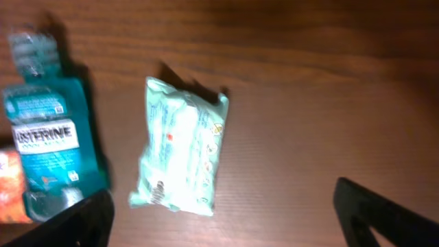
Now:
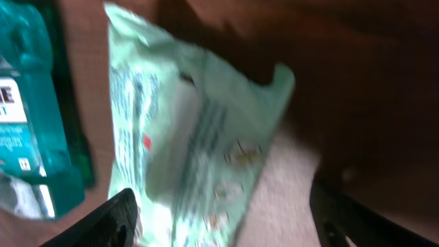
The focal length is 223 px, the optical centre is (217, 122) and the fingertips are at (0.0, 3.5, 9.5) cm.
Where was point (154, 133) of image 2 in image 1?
[174, 131]
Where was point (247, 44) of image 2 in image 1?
[206, 88]
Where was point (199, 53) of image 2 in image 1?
[189, 94]
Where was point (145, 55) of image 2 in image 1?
[168, 97]
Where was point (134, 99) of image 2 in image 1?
[164, 117]
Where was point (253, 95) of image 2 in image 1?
[212, 107]
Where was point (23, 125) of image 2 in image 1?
[76, 149]
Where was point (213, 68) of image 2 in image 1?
[196, 99]
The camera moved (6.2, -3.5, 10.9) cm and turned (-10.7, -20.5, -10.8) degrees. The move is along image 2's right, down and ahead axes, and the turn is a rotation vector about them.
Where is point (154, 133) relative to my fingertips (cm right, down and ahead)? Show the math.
Match in image 1: (174, 131)
Lens distortion: small
Without the rotation = (174, 131) rotated by (10.7, 20.5, 10.8) degrees = (257, 88)
Parallax in x = 257 − 154 = 103 px
Pixels from centre = 257 − 217 = 40 px
Depth = (focal length × move right − pixels from centre × move ahead) ÷ parallax = (223 × 6.2 − 40 × 10.9) ÷ 103 = (1382.6 − 436) ÷ 103 = 946.6 ÷ 103 = 9.2 cm
Right of the camera = (x − centre x) × depth ÷ focal length = (154 − 217) × 9.2 ÷ 223 = -2.6 cm
Down from the camera = (y − centre y) × depth ÷ focal length = (133 − 122) × 9.2 ÷ 223 = 0.5 cm
From the fingertips = (right, down, depth) − fingertips = (-2.6, 0.5, 9.2) − (0.0, 3.5, 9.5) = (-2.6, -3.0, -0.3) cm
Is that point where the fingertips would close? no
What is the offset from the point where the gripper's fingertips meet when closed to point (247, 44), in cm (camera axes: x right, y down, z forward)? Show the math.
Match in image 1: (206, 88)
Lens distortion: small
Without the rotation = (206, 88) rotated by (10.7, 20.5, 10.8) degrees = (301, 47)
Parallax in x = 301 − 247 = 54 px
Pixels from centre = 301 − 217 = 84 px
Depth = (focal length × move right − pixels from centre × move ahead) ÷ parallax = (223 × 6.2 − 84 × 10.9) ÷ 54 = (1382.6 − 915.6) ÷ 54 = 467 ÷ 54 = 8.6 cm
Right of the camera = (x − centre x) × depth ÷ focal length = (247 − 217) × 8.6 ÷ 223 = 1.2 cm
Down from the camera = (y − centre y) × depth ÷ focal length = (44 − 122) × 8.6 ÷ 223 = -3.0 cm
From the fingertips = (right, down, depth) − fingertips = (1.2, -3.0, 8.6) − (0.0, 3.5, 9.5) = (1.2, -6.5, -0.9) cm
Is that point where the fingertips would close? no
